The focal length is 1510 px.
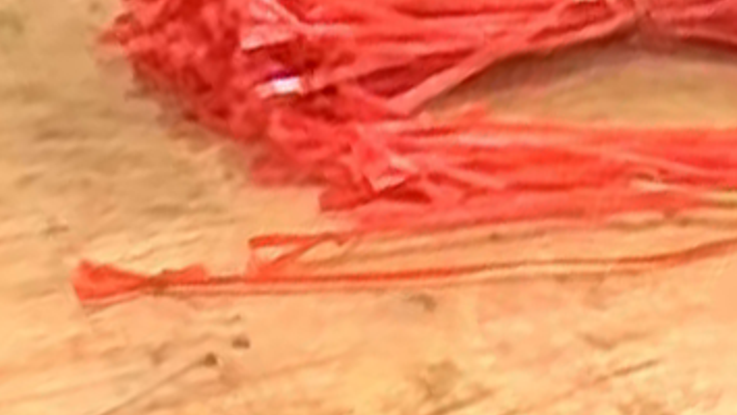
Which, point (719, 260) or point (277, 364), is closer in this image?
point (277, 364)

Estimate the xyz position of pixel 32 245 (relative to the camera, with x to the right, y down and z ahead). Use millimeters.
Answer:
(-107, 12, 487)

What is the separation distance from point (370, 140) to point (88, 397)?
0.460 ft

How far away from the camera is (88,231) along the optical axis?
49.6 cm

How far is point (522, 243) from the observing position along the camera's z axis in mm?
502

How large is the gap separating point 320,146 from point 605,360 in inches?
5.14

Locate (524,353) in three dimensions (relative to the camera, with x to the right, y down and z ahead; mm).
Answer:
(48, 45, 462)

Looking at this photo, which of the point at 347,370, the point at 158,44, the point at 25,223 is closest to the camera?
the point at 347,370

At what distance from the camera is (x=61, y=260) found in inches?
19.01

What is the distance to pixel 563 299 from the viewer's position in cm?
48.4

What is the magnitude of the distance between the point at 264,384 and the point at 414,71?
6.32 inches

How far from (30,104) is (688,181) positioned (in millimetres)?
234

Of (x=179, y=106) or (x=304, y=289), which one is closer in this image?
(x=304, y=289)

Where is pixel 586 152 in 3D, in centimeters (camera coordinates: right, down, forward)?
(7.9, -2.0, 54.4)

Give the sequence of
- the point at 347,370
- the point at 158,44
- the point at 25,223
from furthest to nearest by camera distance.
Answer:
the point at 158,44 → the point at 25,223 → the point at 347,370

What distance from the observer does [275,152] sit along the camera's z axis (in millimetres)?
531

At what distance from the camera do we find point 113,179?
51.5 cm

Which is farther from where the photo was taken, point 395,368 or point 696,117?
point 696,117

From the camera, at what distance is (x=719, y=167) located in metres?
0.543

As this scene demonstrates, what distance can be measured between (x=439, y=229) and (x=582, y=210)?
5.2cm

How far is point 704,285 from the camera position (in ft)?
1.613

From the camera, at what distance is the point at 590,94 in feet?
1.894

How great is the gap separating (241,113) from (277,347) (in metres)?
0.105
